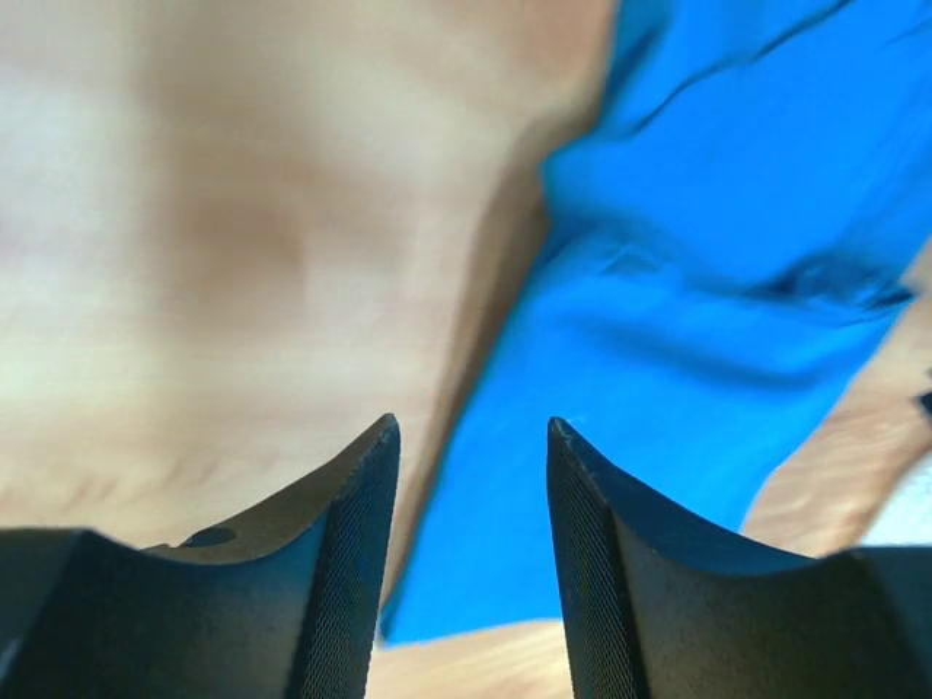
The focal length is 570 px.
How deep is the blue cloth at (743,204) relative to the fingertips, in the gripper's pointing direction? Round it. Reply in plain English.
The approach depth from the fingertips to the blue cloth at (743,204) is about 11 cm.
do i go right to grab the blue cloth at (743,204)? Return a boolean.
True
